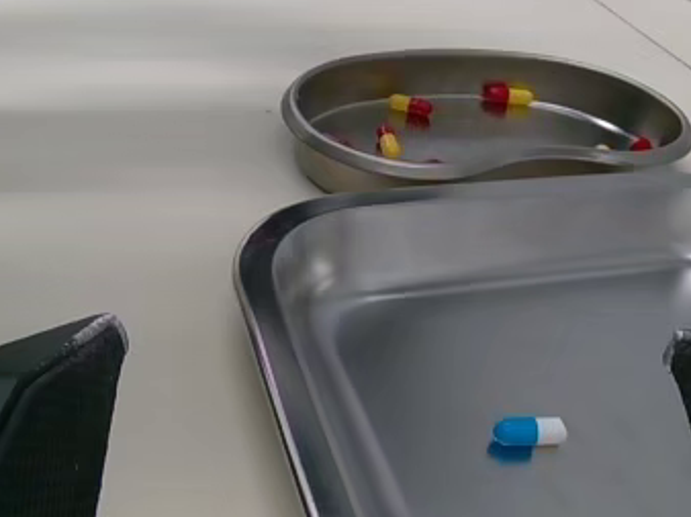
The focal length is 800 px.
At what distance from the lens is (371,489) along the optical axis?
0.20 meters

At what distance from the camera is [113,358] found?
0.10 meters

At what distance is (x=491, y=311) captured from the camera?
0.890ft

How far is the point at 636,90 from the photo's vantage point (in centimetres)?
39.1

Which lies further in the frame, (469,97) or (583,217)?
(469,97)

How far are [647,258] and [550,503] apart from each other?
0.423 ft

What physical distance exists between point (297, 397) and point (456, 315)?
92mm

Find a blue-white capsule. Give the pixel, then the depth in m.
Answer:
(528, 434), 0.215 m

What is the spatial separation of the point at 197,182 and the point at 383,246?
4.09 inches

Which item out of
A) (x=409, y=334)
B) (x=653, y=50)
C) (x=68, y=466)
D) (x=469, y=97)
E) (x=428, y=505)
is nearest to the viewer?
(x=68, y=466)

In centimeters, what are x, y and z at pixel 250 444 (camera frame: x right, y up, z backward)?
(-2.7, -5.2, -22.0)

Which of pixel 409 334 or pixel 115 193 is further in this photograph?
pixel 115 193

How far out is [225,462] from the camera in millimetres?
213

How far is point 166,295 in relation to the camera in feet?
0.89

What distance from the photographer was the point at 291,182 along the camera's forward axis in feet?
1.10

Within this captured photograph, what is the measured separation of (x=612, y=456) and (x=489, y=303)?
0.07 meters

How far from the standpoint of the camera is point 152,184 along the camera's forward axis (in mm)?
327

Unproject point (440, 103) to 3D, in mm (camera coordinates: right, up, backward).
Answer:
(46, 76, -395)
